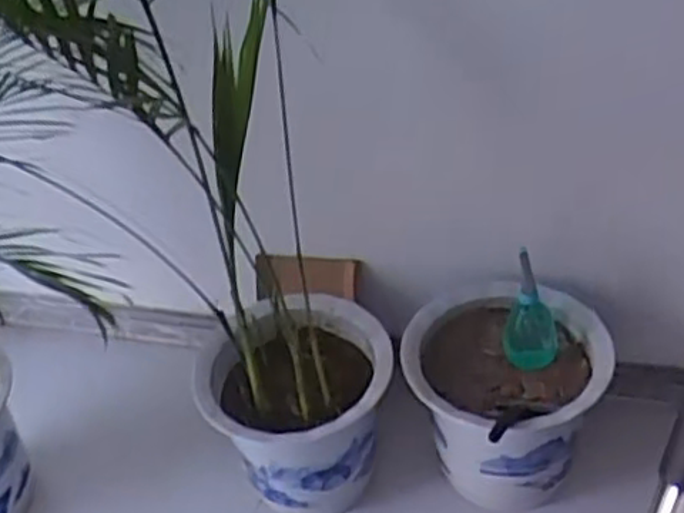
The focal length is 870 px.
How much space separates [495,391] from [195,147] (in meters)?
0.705

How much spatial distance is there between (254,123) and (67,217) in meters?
0.334

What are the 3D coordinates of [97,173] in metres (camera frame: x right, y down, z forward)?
(-0.326, -0.111, 1.155)

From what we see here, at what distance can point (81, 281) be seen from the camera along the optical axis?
1.383 metres

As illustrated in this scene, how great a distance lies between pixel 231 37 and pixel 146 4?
0.967 ft

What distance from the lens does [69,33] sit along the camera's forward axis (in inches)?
33.13

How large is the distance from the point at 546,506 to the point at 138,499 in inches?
32.01

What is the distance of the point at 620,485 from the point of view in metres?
1.618

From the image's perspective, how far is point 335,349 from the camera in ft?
5.115

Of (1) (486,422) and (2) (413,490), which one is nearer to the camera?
(1) (486,422)

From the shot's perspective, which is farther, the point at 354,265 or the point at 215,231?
the point at 354,265

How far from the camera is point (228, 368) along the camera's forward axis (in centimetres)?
158.1

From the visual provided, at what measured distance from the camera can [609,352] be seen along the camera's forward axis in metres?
1.417

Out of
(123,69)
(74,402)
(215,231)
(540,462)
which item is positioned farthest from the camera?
(74,402)

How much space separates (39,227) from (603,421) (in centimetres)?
109.7

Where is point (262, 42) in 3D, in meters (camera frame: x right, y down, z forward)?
(-0.105, -0.285, 1.158)

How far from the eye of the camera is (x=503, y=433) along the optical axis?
1.326 m

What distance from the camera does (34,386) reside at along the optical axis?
167.2 centimetres

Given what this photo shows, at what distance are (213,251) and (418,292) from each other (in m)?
0.743

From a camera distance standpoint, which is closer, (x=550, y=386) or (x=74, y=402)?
(x=550, y=386)

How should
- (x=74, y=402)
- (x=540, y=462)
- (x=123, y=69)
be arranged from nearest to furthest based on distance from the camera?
1. (x=123, y=69)
2. (x=540, y=462)
3. (x=74, y=402)

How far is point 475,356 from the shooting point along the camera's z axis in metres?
1.539

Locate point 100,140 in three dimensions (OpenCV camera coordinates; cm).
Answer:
(-29.2, -14.1, 104.9)
